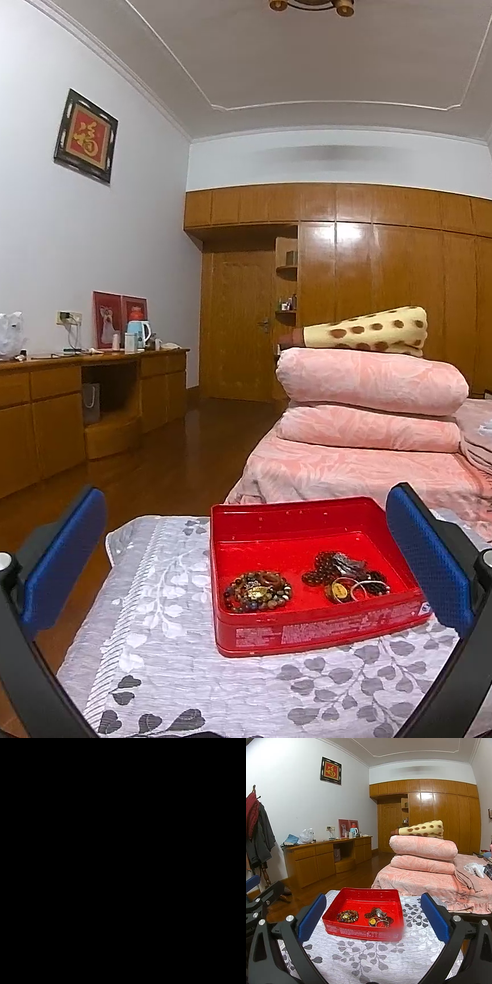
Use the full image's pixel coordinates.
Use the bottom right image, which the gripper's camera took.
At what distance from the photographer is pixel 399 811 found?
358.1 centimetres

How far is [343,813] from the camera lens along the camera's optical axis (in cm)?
269.5

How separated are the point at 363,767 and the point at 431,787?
7.508ft

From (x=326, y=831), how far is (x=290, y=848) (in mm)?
1149

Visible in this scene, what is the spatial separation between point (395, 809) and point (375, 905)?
3.815 m

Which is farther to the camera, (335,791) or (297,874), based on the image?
(335,791)

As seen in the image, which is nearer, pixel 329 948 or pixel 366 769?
pixel 329 948

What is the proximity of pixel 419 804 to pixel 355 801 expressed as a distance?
1.849m

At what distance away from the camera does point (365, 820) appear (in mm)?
3516

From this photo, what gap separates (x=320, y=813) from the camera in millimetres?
2121

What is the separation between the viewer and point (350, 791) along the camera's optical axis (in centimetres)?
273.7

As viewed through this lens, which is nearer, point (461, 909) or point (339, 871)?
point (461, 909)

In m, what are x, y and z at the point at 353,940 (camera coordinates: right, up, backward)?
(-0.049, -0.246, -0.299)

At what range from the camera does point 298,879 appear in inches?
56.99

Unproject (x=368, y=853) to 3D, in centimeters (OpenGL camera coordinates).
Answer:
(-1.3, 20.0, -304.2)

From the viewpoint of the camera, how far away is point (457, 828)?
2459 mm

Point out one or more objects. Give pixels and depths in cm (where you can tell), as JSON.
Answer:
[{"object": "coiled multicoloured bead bracelet", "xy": [348, 916]}, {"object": "red tin box", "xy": [362, 933], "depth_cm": 29.1}, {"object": "grey leaf-patterned cloth", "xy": [373, 955], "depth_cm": 24.1}]

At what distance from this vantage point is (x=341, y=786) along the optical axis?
243.8cm
